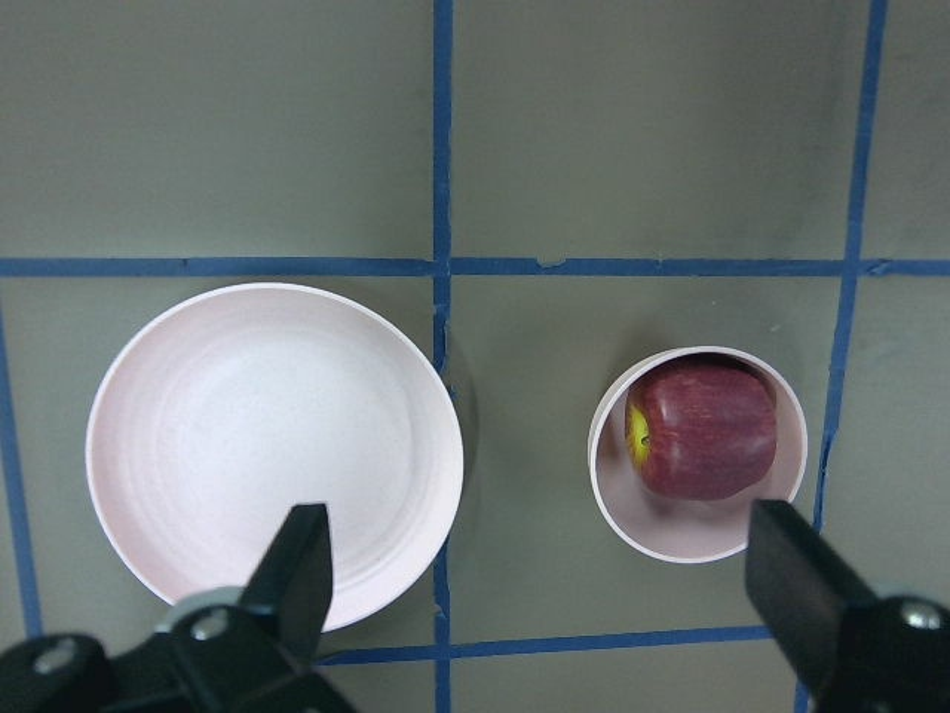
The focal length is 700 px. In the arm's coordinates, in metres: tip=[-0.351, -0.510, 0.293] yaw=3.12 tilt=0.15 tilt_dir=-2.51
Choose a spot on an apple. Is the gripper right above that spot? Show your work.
Apple: at (701, 415)
Spot straight below the gripper: (467, 369)
Error right in the image ≈ 0.118 m
Error up in the image ≈ -0.019 m
Image right, in the arm's axes = (cos(yaw), sin(yaw)) = (cos(3.12), sin(3.12)) = (-1.000, 0.022)
Image up, in the arm's axes = (-sin(yaw), cos(yaw)) = (-0.022, -1.000)
Move = error right * image right + error up * image up = 0.118 * (-1.000, 0.022) + (-0.019) * (-0.022, -1.000) = (-0.118, 0.022) m
Goal = tip + move = (-0.351, -0.510) + (-0.118, 0.022) = (-0.469, -0.488) m
Length of the move = sqrt((-0.118)^2 + 0.022^2) = 0.120 m
Lined up (within 0.02 m)? 0.120 >= 0.02, so no
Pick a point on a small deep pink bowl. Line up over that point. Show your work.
Small deep pink bowl: at (674, 531)
Spot straight below the gripper: (467, 369)
Error right in the image ≈ 0.117 m
Error up in the image ≈ -0.094 m
Image right, in the arm's axes = (cos(yaw), sin(yaw)) = (cos(3.12), sin(3.12)) = (-1.000, 0.022)
Image up, in the arm's axes = (-sin(yaw), cos(yaw)) = (-0.022, -1.000)
Move = error right * image right + error up * image up = 0.117 * (-1.000, 0.022) + (-0.094) * (-0.022, -1.000) = (-0.115, 0.097) m
Goal = tip + move = (-0.351, -0.510) + (-0.115, 0.097) = (-0.466, -0.413) m
Length of the move = sqrt((-0.115)^2 + 0.097^2) = 0.150 m
Lined up already (within 0.02 m)? 0.150 >= 0.02, so no
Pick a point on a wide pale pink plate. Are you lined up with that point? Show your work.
Wide pale pink plate: at (264, 397)
Spot straight below the gripper: (467, 369)
Error right in the image ≈ -0.117 m
Error up in the image ≈ -0.012 m
Image right, in the arm's axes = (cos(yaw), sin(yaw)) = (cos(3.12), sin(3.12)) = (-1.000, 0.022)
Image up, in the arm's axes = (-sin(yaw), cos(yaw)) = (-0.022, -1.000)
Move = error right * image right + error up * image up = -0.117 * (-1.000, 0.022) + (-0.012) * (-0.022, -1.000) = (0.117, 0.009) m
Goal = tip + move = (-0.351, -0.510) + (0.117, 0.009) = (-0.234, -0.501) m
Length of the move = sqrt(0.117^2 + 0.009^2) = 0.117 m
Lined up (within 0.02 m)? 0.117 >= 0.02, so no
